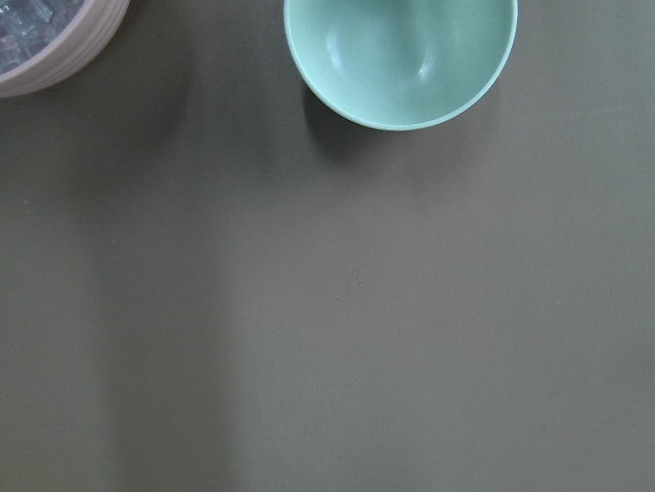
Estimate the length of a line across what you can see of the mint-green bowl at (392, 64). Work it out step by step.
True size: about 12.1 cm
Edges: (296, 65), (504, 65)
Apparent size = 504 - 296 = 208 px
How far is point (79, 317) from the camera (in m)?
0.34
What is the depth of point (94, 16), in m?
0.25
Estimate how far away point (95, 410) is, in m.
0.34
